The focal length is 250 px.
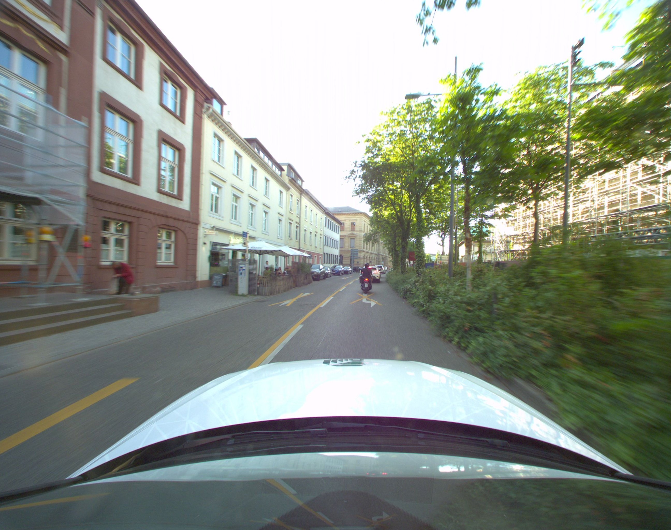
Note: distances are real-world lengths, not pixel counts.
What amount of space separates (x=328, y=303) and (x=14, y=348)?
7895mm

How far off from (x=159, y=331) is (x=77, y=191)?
13.5 ft

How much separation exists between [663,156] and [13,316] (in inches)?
397

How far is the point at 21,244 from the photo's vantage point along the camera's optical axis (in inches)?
272

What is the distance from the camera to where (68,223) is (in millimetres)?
7568

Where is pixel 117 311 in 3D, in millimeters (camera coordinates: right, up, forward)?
(-6127, -1311, 6895)

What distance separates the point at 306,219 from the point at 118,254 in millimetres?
27506

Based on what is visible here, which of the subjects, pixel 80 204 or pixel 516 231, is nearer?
pixel 80 204

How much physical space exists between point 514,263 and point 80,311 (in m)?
11.6

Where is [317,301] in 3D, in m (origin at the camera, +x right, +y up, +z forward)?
(-0.96, -1.63, 10.82)

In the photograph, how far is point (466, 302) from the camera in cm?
563

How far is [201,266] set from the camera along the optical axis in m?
14.4

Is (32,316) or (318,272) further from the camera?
(318,272)

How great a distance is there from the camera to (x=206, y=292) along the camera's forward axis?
42.8 feet

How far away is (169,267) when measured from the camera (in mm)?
12063

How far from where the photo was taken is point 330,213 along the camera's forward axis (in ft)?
158

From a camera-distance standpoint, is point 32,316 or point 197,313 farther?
point 197,313

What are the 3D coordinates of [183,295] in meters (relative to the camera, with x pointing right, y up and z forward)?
(-7.04, -1.43, 11.29)

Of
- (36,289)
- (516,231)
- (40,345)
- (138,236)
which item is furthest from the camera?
(516,231)

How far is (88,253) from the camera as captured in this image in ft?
26.9

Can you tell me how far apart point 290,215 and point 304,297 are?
65.5 ft

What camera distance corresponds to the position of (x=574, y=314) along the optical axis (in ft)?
14.3

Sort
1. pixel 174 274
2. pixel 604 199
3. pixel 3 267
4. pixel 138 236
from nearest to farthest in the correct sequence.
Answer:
1. pixel 3 267
2. pixel 138 236
3. pixel 174 274
4. pixel 604 199
